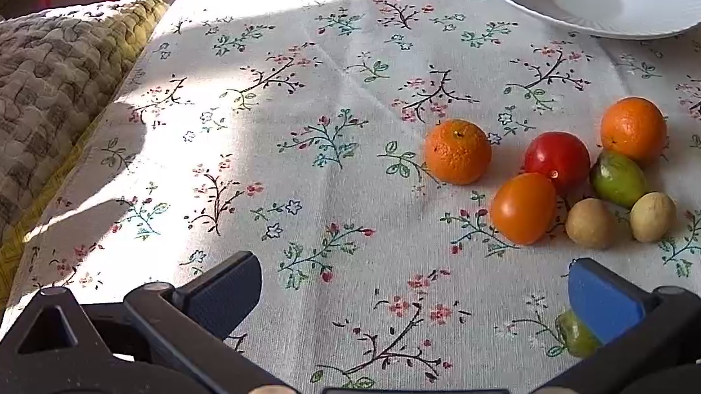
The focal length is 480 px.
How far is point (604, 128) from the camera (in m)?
0.263
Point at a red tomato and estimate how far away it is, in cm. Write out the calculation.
Location: (560, 157)
Opposite edges: (533, 141), (587, 177)
Span in pixels = sqrt((587 - 533)^2 + (177 - 141)^2) = 65 px
Actual span ≈ 3.5 cm
Depth = focal length * actual span / span in pixels = 480 * 3.5 / 65 = 25.8 cm
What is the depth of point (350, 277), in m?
0.230
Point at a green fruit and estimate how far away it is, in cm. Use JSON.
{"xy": [617, 180], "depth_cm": 24.2}
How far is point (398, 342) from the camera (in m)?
0.206
